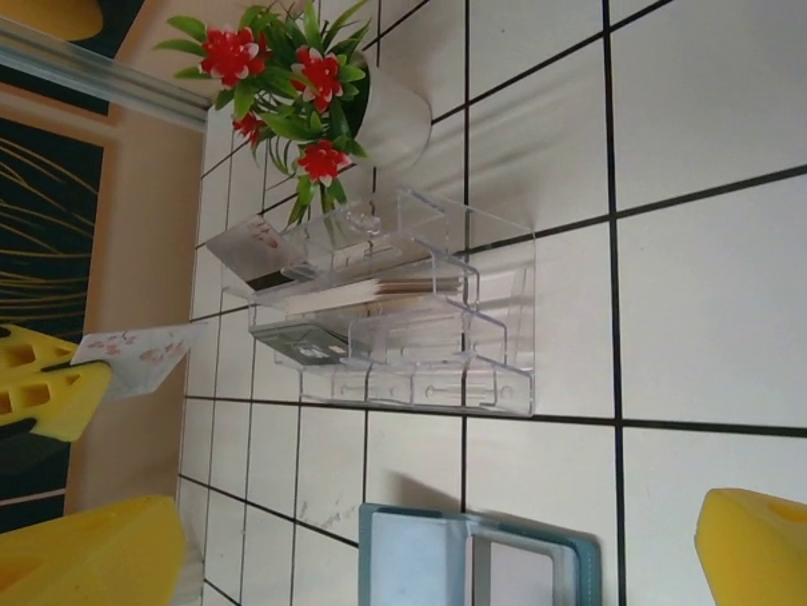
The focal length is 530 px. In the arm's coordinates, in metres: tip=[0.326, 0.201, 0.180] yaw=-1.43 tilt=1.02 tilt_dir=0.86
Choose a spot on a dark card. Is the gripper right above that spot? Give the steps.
Dark card: pixel (315, 349)
Going straight down, the gripper lands at: (757, 475)
Error right in the picture ≈ -0.235 m
Error up in the picture ≈ 0.080 m
Picture right, in the arm's axes = (cos(yaw), sin(yaw)) = (cos(-1.43), sin(-1.43)) = (0.140, -0.990)
Picture up, in the arm's axes = (-sin(yaw), cos(yaw)) = (0.990, 0.140)
Move = error right × picture right + error up × picture up = -0.235 × (0.140, -0.990) + 0.080 × (0.990, 0.140) = (0.046, 0.244) m
Goal = tip + move = (0.326, 0.201) + (0.046, 0.244) = (0.372, 0.445) m
Length of the move = √(0.046² + 0.244²) = 0.248 m
Lined up (within 0.02 m)? 0.248 ≥ 0.02, so no
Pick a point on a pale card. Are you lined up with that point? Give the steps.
Pale card: pixel (247, 254)
Going straight down, the gripper lands at: (757, 475)
Error right in the picture ≈ -0.240 m
Error up in the picture ≈ 0.136 m
Picture right, in the arm's axes = (cos(yaw), sin(yaw)) = (cos(-1.43), sin(-1.43)) = (0.140, -0.990)
Picture up, in the arm's axes = (-sin(yaw), cos(yaw)) = (0.990, 0.140)
Move = error right × picture right + error up × picture up = -0.240 × (0.140, -0.990) + 0.136 × (0.990, 0.140) = (0.101, 0.257) m
Goal = tip + move = (0.326, 0.201) + (0.101, 0.257) = (0.427, 0.458) m
Length of the move = √(0.101² + 0.257²) = 0.276 m
Lined up (within 0.02 m)? 0.276 ≥ 0.02, so no
